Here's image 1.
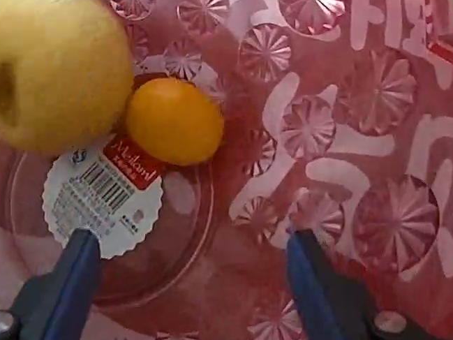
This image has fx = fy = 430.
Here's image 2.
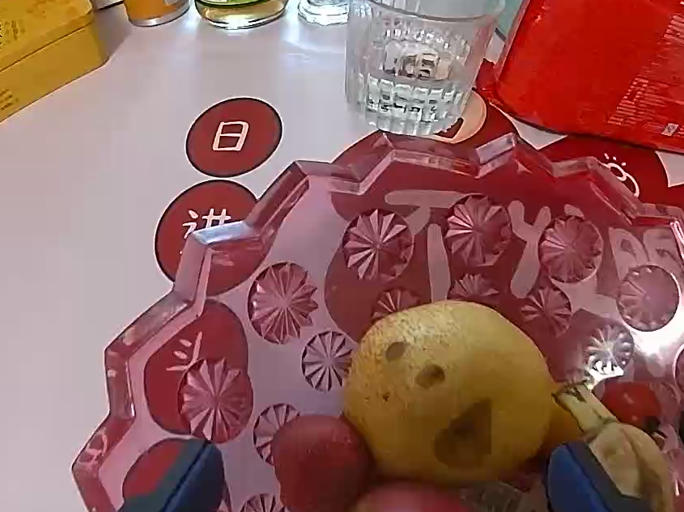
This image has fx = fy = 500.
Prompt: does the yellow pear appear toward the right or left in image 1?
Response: left

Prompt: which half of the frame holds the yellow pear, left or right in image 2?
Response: right

